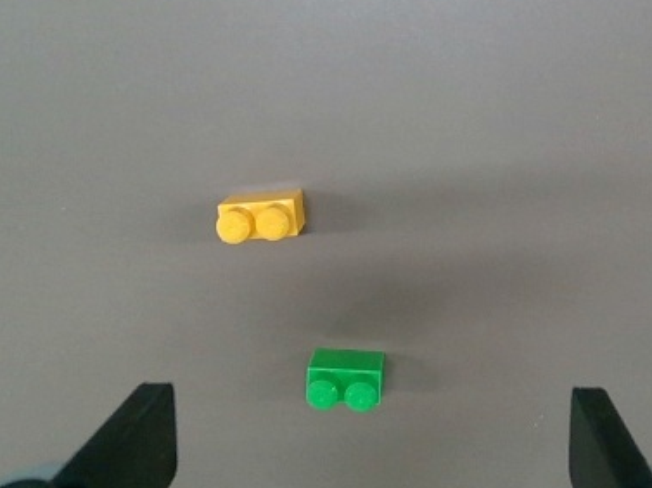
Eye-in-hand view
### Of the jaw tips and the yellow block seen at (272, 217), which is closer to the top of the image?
the yellow block seen at (272, 217)

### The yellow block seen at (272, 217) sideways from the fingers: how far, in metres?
left: 0.107 metres

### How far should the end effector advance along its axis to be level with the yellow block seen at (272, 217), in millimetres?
roughly 370 millimetres

